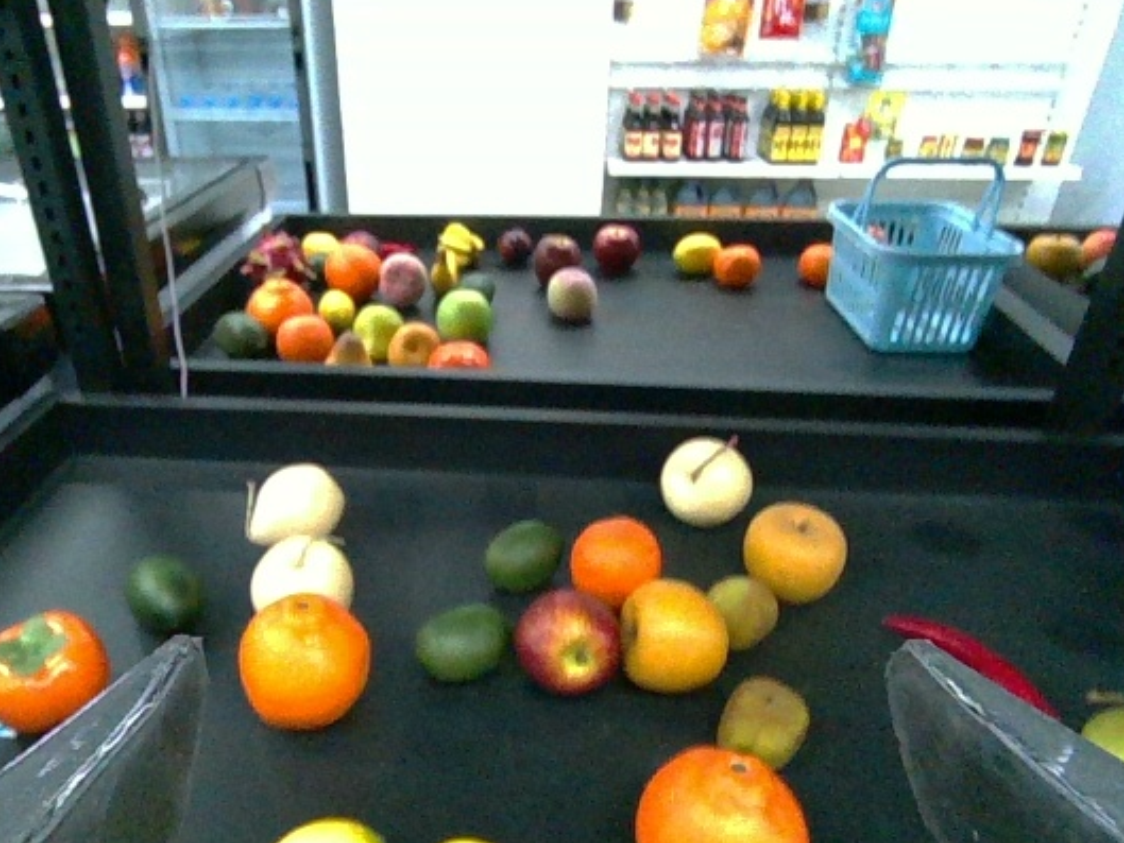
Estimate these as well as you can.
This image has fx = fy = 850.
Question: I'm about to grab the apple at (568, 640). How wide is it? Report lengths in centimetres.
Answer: approximately 8.0 cm

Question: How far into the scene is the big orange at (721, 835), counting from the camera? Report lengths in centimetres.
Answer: approximately 47.4 cm

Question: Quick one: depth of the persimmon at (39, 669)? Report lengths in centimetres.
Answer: approximately 59.5 cm

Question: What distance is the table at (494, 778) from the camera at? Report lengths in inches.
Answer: approximately 23.4 in

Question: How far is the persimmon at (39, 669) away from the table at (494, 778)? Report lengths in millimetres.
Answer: approximately 331 mm

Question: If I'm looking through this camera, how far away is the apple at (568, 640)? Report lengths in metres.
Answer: approximately 0.637 m

